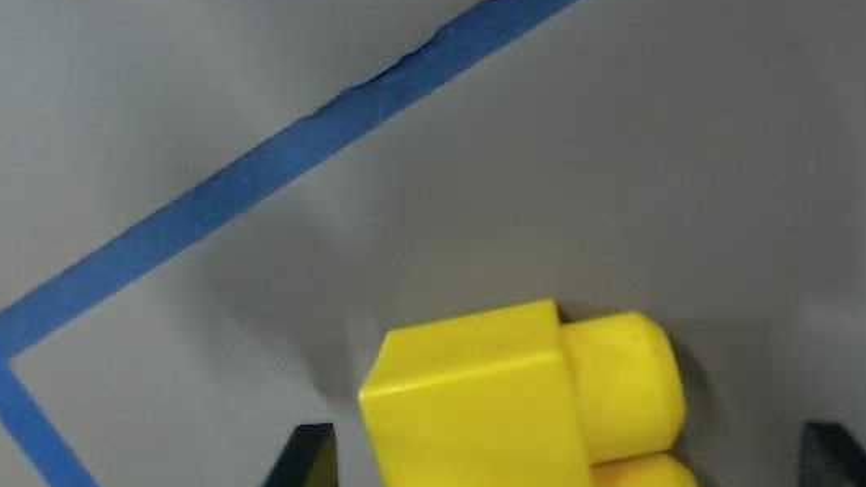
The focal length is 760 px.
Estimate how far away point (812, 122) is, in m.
0.16
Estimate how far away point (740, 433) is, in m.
0.17
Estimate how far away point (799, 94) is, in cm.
15.6
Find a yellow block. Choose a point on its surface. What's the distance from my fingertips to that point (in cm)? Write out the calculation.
Where the fingertips would meet: pixel (573, 436), depth ≈ 16.0 cm
Yellow block: pixel (494, 410), depth ≈ 13.5 cm
Forward = object depth - fingertip depth = 13.5 - 16.0 = -2.5 cm
Right of the fingertips ≈ -1.6 cm
Down from the fingertips ≈ -1.4 cm
Straight-line distance = √(forward² + right² + down²) = √((-2.5)² + (-1.6)² + (-1.4)²) = 3.3 cm
